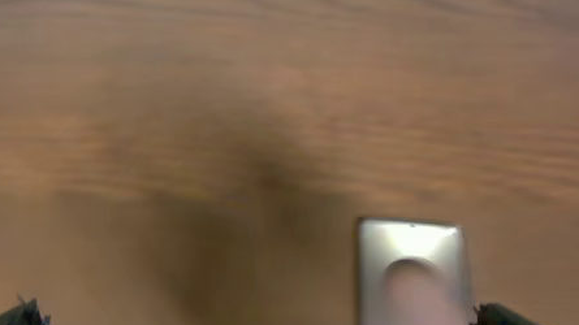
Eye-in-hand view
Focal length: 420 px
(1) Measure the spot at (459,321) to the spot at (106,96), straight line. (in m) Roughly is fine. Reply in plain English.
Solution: roughly 0.35m
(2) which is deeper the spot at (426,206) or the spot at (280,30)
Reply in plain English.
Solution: The spot at (280,30) is the farther one.
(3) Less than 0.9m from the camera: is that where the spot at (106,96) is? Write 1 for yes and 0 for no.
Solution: 1
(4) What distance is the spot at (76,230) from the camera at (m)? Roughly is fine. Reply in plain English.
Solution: About 0.31m.
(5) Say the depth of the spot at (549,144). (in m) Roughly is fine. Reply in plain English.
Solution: Somewhere near 0.39m.
